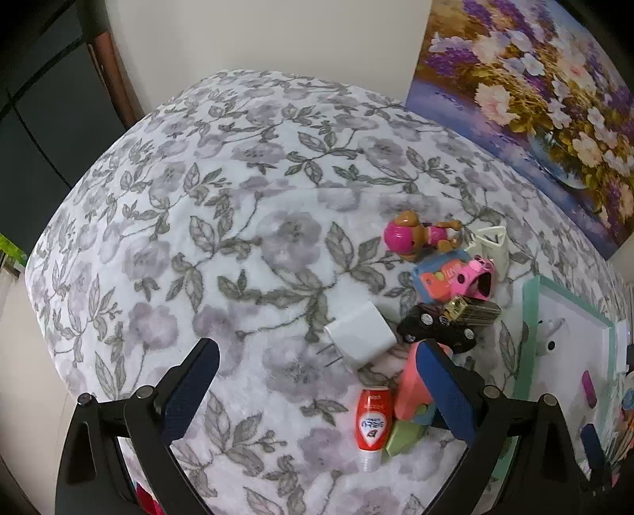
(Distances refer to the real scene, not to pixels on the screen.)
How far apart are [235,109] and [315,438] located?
47.7 cm

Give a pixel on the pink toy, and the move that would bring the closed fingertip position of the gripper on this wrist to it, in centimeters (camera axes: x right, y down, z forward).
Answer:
[412, 391], offset (7.5, 5.8, 3.1)

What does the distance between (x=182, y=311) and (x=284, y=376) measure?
11.2 cm

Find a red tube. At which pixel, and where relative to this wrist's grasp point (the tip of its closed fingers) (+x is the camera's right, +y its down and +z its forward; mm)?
(372, 420), offset (42, 75, 23)

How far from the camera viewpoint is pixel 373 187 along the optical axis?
264mm

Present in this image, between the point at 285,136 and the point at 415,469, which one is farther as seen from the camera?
the point at 285,136

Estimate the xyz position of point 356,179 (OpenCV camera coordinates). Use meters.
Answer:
(0.047, -0.109, 0.268)

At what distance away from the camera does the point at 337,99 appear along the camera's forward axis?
351mm

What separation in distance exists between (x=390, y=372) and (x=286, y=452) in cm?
11.0

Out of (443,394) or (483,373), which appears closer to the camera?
(443,394)

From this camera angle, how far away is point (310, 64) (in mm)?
377

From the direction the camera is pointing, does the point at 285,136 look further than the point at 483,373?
Yes

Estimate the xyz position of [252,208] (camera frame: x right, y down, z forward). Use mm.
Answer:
(-67, -67, 243)

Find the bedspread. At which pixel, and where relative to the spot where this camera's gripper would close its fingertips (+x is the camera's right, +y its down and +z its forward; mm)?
[222,221], offset (-98, -88, 109)

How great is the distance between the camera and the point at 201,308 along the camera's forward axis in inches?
8.01

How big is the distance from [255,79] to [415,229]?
0.486 m

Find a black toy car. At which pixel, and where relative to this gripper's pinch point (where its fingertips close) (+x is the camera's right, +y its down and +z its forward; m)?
(436,326), offset (0.094, 0.008, 0.040)

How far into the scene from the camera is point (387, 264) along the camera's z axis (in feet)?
0.740

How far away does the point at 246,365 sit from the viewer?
186 millimetres

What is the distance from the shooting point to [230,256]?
0.735 ft

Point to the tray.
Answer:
(531, 300)

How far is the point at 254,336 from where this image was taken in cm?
19.6

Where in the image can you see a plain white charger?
(360, 335)
